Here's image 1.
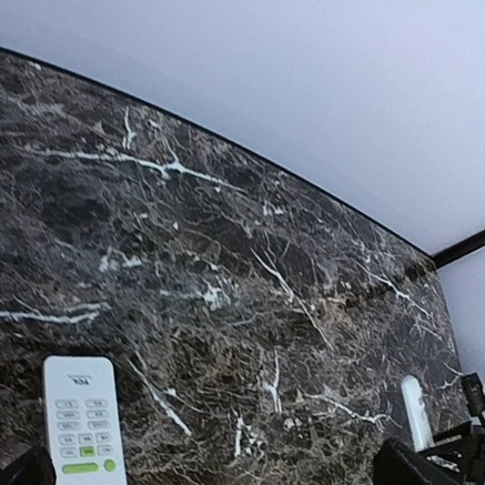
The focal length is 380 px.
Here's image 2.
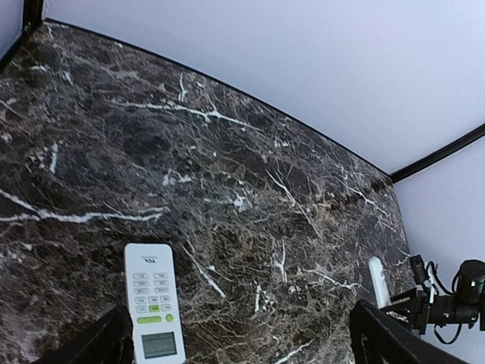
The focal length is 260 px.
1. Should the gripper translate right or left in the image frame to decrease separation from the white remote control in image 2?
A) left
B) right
A
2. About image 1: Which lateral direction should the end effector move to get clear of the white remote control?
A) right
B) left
A
